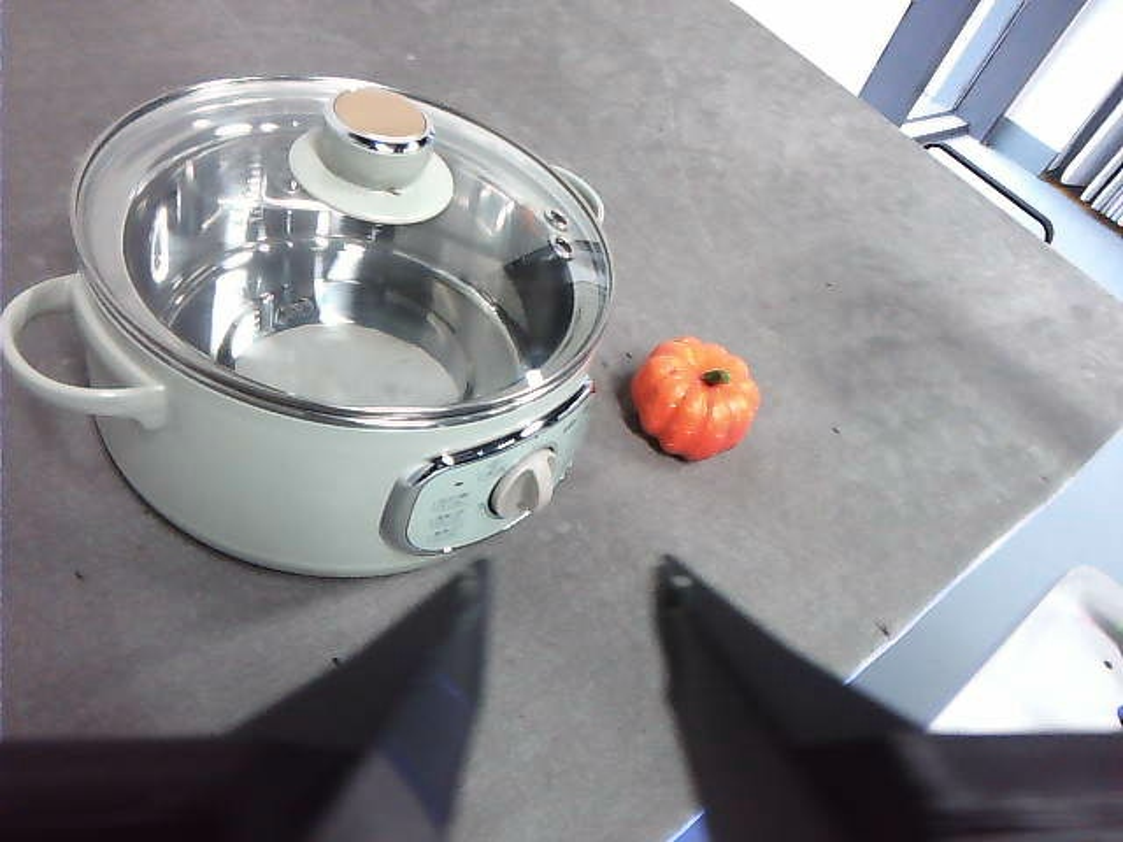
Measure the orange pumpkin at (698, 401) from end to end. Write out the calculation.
Actual size: about 8.0 cm
Opposite edges: (643, 366), (746, 432)
Apparent size = sqrt((746 - 643)^2 + (432 - 366)^2) = 122 px
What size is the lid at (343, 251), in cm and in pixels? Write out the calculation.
Actual size: about 23.4 cm
Opposite edges: (78, 185), (604, 317)
Apparent size = sqrt((604 - 78)^2 + (317 - 185)^2) = 542 px
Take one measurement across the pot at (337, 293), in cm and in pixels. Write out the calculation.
Actual size: about 24.5 cm
Opposite edges: (74, 190), (573, 456)
Apparent size = sqrt((573 - 74)^2 + (456 - 190)^2) = 565 px
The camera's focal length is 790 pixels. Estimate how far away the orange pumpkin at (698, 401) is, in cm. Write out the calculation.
Distance = focal length * actual size / apparent size = 790 * 8.0 / 122 = 51.8 cm
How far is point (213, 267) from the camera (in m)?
0.42
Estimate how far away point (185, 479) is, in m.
0.35
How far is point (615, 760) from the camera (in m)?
0.39
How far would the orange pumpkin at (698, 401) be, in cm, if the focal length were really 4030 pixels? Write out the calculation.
Distance = focal length * actual size / apparent size = 4030 * 8.0 / 122 = 264.3 cm
